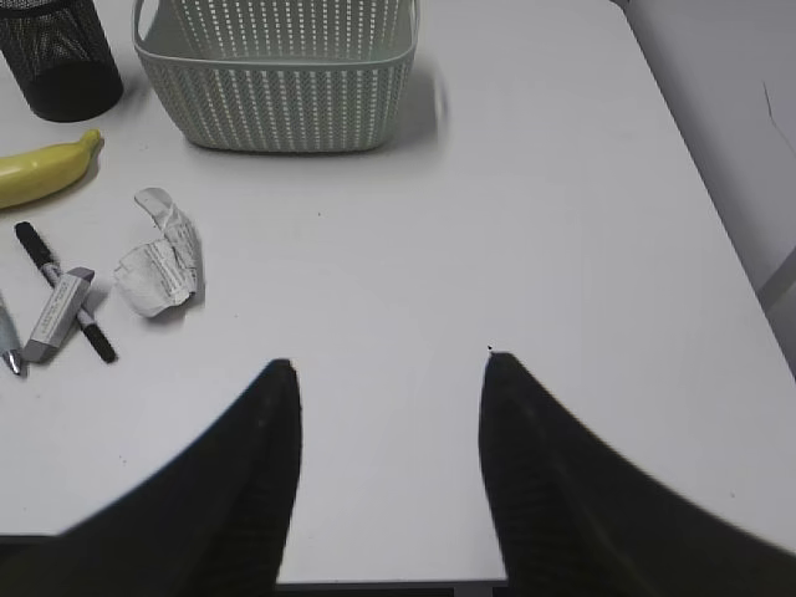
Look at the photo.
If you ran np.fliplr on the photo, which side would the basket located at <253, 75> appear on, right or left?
Right

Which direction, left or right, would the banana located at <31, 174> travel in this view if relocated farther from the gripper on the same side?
Left

